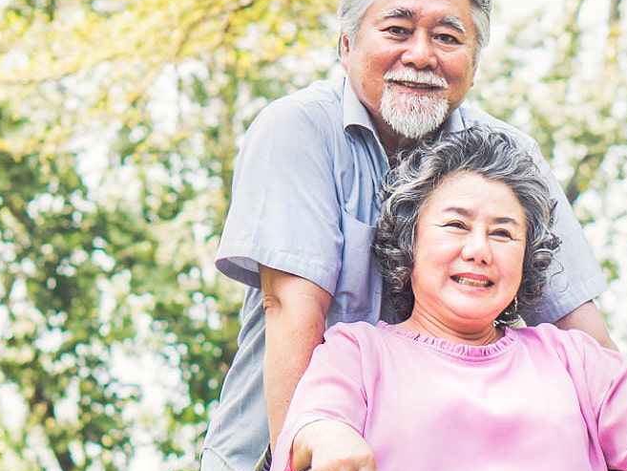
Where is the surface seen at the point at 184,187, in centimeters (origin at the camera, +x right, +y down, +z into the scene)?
(-59, -22, 613)

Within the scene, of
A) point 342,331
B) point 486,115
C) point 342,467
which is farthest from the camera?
point 486,115

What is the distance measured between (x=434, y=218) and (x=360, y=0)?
1.30ft

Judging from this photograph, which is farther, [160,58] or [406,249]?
[160,58]

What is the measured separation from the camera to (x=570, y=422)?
1.72m

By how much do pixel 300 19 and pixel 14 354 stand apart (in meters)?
1.99

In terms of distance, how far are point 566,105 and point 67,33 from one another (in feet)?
7.75

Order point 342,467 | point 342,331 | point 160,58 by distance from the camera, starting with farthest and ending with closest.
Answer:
point 160,58, point 342,331, point 342,467

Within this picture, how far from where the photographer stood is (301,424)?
156cm

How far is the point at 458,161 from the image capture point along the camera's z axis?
1804 millimetres

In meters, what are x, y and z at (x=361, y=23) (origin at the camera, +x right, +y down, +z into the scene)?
(0.07, -0.31, 1.99)

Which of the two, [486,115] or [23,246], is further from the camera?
[23,246]

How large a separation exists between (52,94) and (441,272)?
4.40m

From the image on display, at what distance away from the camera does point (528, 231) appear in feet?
6.05

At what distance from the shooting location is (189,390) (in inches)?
235

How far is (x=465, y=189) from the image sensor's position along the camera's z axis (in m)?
1.78

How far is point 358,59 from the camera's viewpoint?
77.6 inches

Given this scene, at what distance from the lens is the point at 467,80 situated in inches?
77.9

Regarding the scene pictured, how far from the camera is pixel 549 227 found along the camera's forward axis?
1883 mm

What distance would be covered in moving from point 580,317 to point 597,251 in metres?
5.38

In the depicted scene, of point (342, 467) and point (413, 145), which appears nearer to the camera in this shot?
point (342, 467)

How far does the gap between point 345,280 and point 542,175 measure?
0.31 m

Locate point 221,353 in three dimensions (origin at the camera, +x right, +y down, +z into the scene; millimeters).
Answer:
(-406, 518, 5918)
